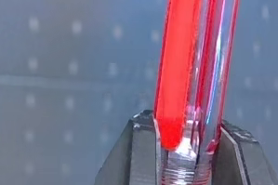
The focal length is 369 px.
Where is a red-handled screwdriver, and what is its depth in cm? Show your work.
Location: (190, 72)
Edges: (158, 75), (226, 85)
Size in pixels = sqrt((226 - 158)**2 + (85 - 75)**2) = 69 px
Actual size ~ 2.1 cm
Depth = focal length * actual size / size in pixels = 369 * 2.1 / 69 = 11.2 cm
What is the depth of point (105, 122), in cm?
24.4
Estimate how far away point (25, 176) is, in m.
0.245
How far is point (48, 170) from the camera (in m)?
0.247
